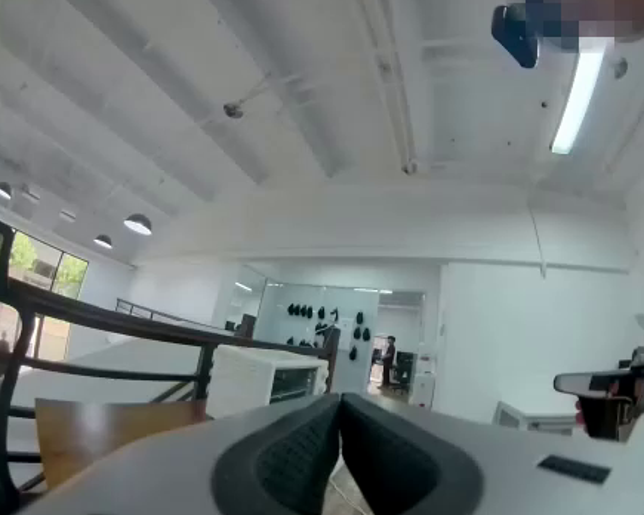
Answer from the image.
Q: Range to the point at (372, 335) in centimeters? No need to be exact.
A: roughly 404 cm
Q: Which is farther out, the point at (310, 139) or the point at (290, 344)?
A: the point at (290, 344)
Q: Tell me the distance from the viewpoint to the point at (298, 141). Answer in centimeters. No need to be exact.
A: roughly 292 cm
